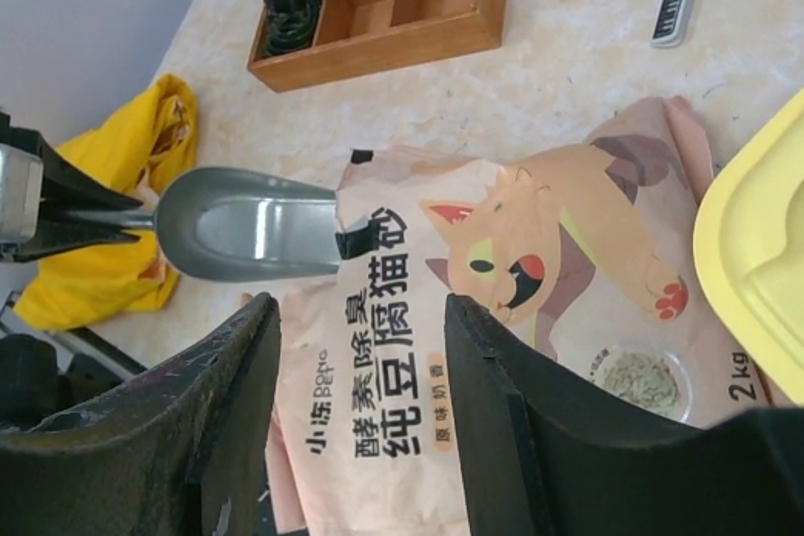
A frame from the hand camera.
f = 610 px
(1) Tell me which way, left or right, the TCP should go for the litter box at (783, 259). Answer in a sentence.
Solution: In the photo, the litter box at (783, 259) is found to the right of the gripper.
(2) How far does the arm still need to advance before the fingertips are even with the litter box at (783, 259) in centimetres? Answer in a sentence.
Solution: Only counting the approach direction, the litter box at (783, 259) is forward of the fingertip plane by 7.7 cm.
